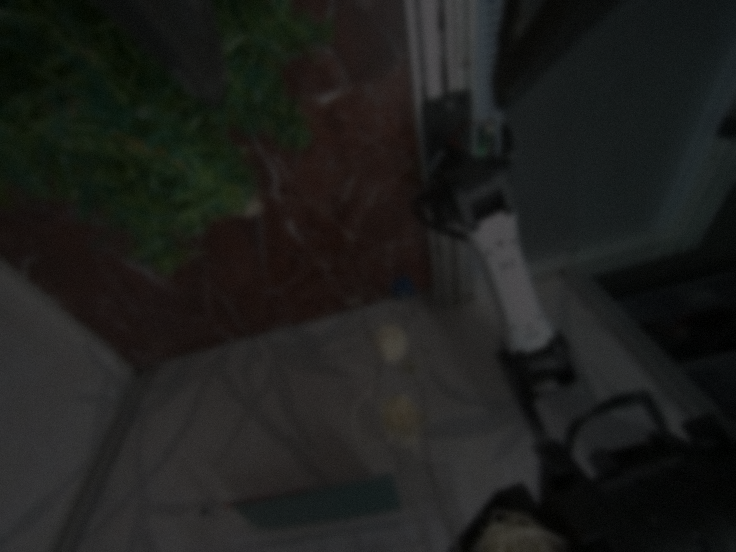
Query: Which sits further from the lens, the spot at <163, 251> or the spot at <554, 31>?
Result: The spot at <163, 251>
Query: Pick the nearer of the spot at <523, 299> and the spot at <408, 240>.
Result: The spot at <523, 299>
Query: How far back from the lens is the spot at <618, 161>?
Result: About 54.5 cm
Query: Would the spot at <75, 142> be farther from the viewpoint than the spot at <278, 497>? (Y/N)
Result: N
